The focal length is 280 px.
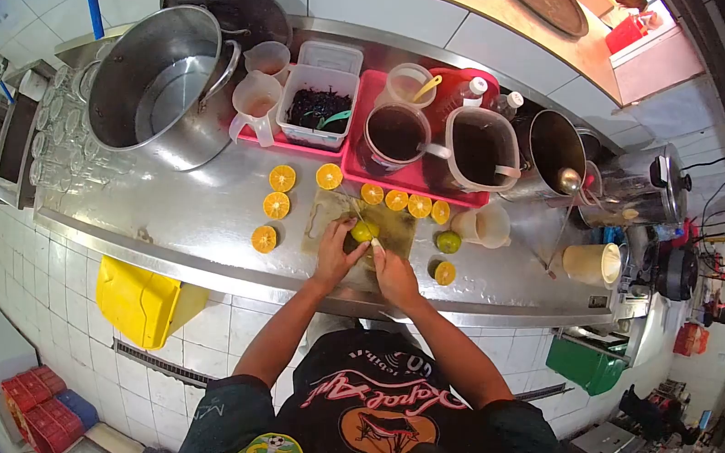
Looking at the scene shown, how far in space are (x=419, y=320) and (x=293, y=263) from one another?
0.987 ft

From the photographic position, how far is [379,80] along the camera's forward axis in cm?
58.7

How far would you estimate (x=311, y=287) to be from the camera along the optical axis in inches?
21.27

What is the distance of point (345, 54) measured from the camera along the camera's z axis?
21.20 inches

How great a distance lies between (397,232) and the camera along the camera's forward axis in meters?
0.636

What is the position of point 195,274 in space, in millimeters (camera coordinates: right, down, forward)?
(-395, 114, 573)

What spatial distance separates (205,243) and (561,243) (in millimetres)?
1015

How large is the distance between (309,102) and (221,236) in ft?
1.190

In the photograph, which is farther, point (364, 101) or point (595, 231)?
point (595, 231)

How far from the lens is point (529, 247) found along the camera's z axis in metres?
0.712

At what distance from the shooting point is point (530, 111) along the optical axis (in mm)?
579

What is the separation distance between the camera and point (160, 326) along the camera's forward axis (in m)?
0.789

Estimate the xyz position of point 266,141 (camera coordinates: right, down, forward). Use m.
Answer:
(-0.182, -0.161, 0.493)

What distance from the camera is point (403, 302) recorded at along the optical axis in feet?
1.613

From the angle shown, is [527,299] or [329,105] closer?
[329,105]

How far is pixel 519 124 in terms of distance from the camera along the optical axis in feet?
1.933

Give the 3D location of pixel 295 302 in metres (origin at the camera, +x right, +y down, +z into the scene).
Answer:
(-0.126, 0.145, 0.508)

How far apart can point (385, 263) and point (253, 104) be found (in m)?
0.436

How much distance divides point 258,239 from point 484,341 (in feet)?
5.123

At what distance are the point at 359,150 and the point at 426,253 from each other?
29.1 centimetres
